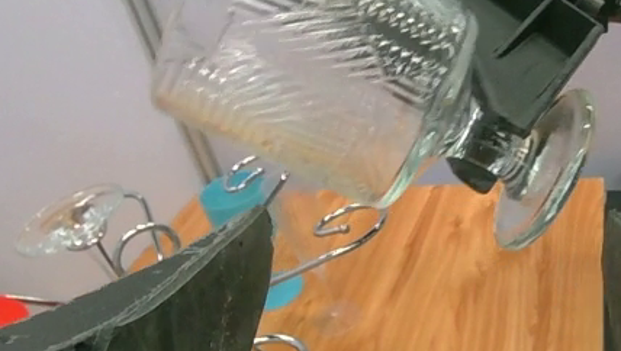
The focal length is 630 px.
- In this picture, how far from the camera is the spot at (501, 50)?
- Approx. 0.203 m
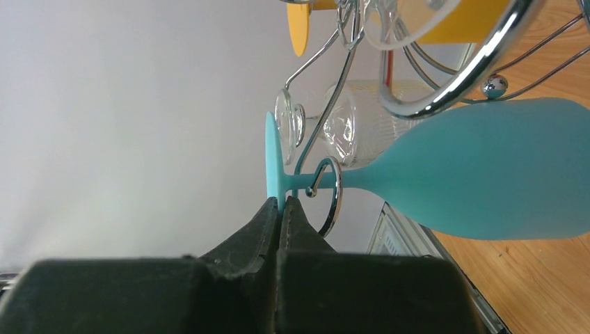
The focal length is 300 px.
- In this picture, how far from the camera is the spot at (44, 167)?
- Approx. 0.581 m
